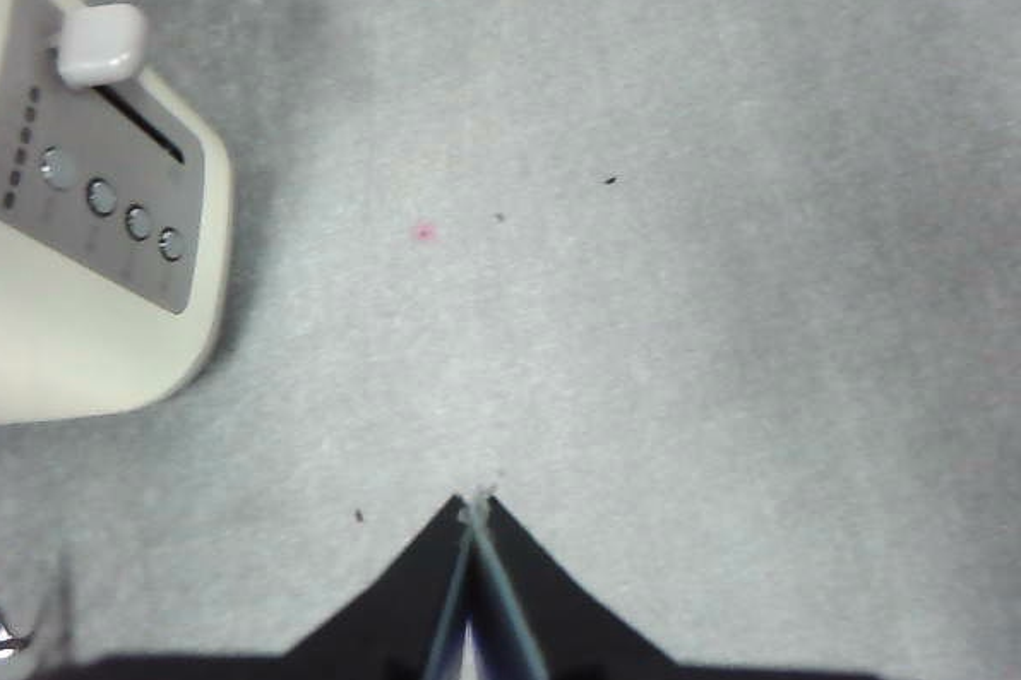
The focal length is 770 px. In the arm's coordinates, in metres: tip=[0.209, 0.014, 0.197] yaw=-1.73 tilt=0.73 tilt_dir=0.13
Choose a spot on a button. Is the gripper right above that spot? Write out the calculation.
Button: pixel (101, 196)
Going straight down, the gripper lands at: (598, 572)
Gap right in the picture ≈ -0.160 m
Gap up in the picture ≈ 0.123 m
Picture right, in the arm's axes = (cos(yaw), sin(yaw)) = (cos(-1.73), sin(-1.73)) = (-0.159, -0.987)
Picture up, in the arm's axes = (-sin(yaw), cos(yaw)) = (0.987, -0.159)
Move = gap right × picture right + gap up × picture up = -0.160 × (-0.159, -0.987) + 0.123 × (0.987, -0.159) = (0.147, 0.138) m
Goal = tip + move = (0.209, 0.014) + (0.147, 0.138) = (0.356, 0.152) m
Length of the move = √(0.147² + 0.138²) = 0.202 m
Lined up (within 0.02 m)? 0.202 ≥ 0.02, so no
